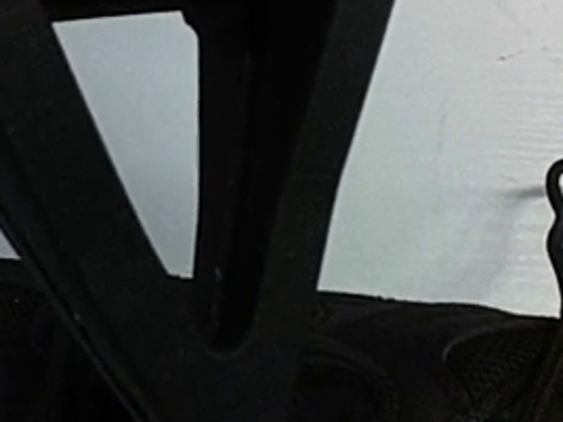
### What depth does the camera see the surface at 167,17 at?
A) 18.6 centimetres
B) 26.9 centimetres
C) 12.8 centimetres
B)

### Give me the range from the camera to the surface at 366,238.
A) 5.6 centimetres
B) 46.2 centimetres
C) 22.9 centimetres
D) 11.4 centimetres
C)

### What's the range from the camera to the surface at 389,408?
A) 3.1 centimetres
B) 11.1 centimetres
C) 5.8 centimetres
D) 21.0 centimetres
B)

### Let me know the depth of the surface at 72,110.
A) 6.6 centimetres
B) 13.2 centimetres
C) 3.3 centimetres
A)

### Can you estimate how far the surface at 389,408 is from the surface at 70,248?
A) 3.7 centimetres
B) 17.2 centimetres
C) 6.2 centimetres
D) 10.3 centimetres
C)

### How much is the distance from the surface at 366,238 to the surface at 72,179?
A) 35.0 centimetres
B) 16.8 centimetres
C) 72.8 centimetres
B)

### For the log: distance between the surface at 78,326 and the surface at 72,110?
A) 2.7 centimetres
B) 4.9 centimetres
A)

